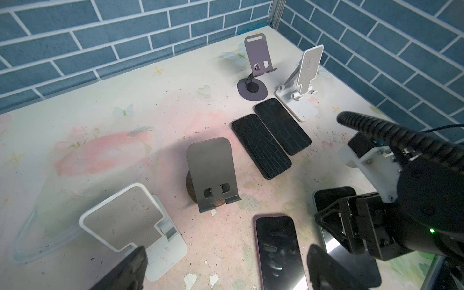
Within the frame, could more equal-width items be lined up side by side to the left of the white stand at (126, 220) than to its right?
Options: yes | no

no

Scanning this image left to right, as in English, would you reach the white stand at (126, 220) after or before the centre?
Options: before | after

before

